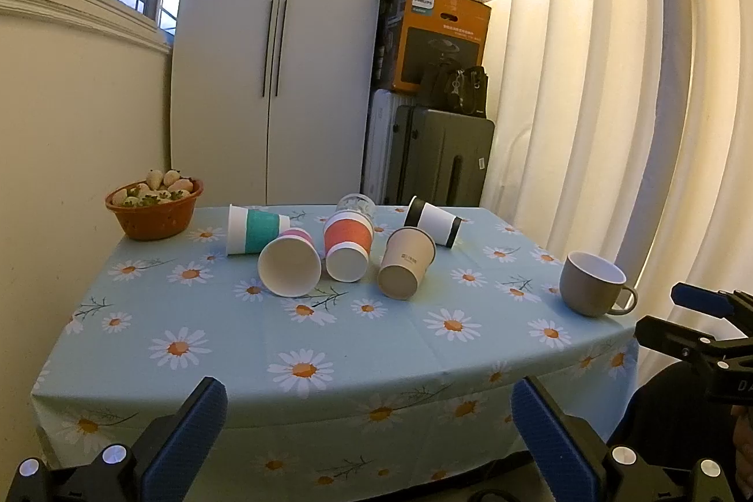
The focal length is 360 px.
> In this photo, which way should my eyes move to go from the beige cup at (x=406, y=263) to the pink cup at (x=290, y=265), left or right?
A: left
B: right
A
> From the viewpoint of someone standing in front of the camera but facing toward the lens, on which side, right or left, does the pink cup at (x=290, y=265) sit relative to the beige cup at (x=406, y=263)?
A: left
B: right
B
